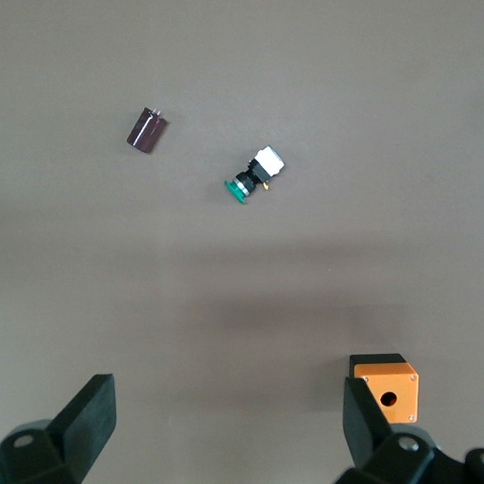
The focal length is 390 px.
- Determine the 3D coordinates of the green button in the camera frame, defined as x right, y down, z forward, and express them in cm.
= (-0.5, -8.9, 51.0)
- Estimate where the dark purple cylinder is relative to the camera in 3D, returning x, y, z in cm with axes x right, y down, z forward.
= (-14.2, -14.5, 49.9)
